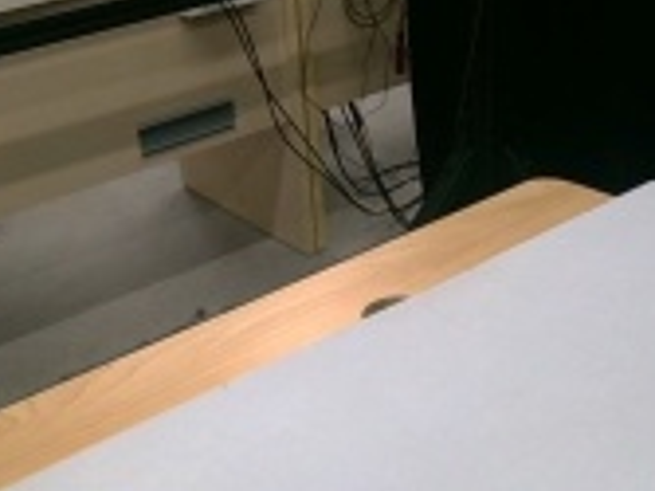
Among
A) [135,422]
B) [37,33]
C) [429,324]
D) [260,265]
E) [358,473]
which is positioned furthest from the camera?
[260,265]

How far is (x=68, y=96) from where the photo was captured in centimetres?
144.3

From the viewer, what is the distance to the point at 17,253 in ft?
6.592

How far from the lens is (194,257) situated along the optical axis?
194.5 cm

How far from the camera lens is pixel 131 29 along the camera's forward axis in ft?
4.825

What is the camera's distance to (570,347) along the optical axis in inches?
20.15

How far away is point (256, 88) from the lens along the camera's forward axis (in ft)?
5.506

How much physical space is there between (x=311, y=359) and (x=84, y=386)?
0.488 feet

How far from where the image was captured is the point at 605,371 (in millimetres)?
491

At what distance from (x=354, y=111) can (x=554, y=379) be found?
1542 mm

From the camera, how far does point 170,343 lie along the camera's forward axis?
22.61 inches

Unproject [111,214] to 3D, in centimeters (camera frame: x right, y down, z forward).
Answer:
(-56.6, -8.2, 217.0)

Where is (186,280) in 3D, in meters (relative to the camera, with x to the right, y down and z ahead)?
(-0.314, 0.077, 1.851)

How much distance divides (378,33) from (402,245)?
47.92 inches

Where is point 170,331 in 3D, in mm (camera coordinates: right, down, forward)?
(-316, 172, 1678)

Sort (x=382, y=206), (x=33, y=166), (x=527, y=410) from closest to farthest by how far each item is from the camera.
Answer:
(x=527, y=410), (x=33, y=166), (x=382, y=206)

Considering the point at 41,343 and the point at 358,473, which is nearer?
the point at 358,473

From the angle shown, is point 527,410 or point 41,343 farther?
point 41,343

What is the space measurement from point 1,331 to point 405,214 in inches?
36.61

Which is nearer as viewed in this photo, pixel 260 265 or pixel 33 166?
pixel 33 166

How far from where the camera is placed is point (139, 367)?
0.549 m

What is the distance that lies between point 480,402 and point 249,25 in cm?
126.5
